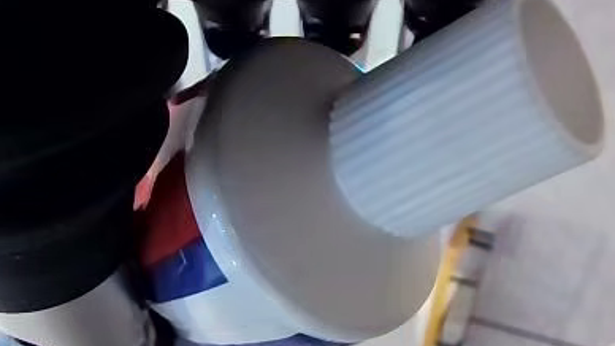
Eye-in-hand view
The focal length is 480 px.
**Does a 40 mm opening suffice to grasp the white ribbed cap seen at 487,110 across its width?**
yes

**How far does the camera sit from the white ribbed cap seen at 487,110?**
70 mm

